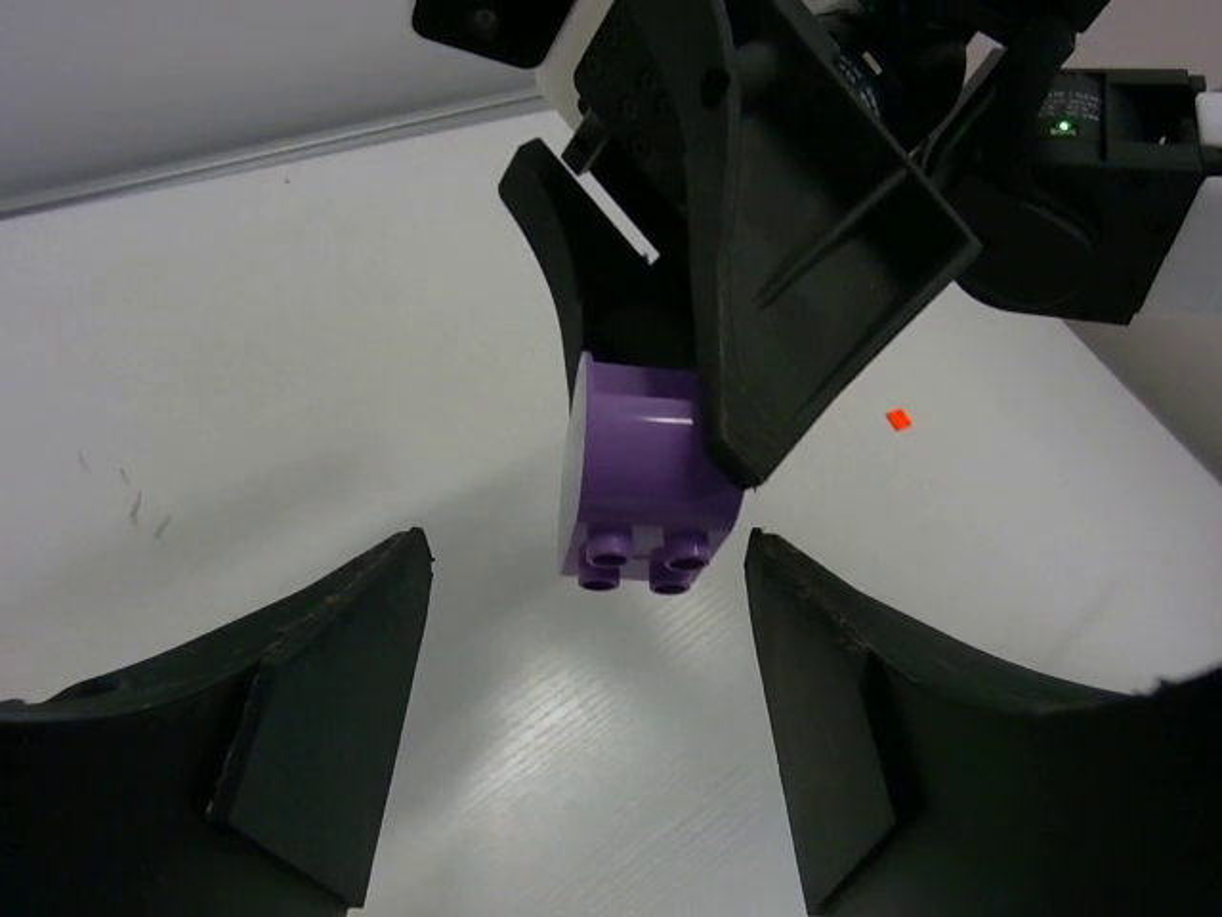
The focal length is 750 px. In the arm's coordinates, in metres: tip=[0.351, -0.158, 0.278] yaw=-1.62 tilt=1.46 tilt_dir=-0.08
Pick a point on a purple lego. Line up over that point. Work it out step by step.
Purple lego: at (652, 507)
Going straight down, the gripper lands at: (465, 791)
Gap right in the image ~ 0.010 m
Gap up in the image ~ 0.004 m
Image right, in the arm's axes = (cos(yaw), sin(yaw)) = (cos(-1.62), sin(-1.62)) = (-0.049, -0.999)
Image up, in the arm's axes = (-sin(yaw), cos(yaw)) = (0.999, -0.049)
Move = gap right * image right + gap up * image up = 0.010 * (-0.049, -0.999) + 0.004 * (0.999, -0.049) = (0.004, -0.010) m
Target = tip + move = (0.351, -0.158) + (0.004, -0.010) = (0.355, -0.168) m
Length of the move = sqrt(0.004**2 + (-0.010)**2) = 0.011 m
Lined up before the move (within 0.02 m)? 0.011 < 0.02, so yes
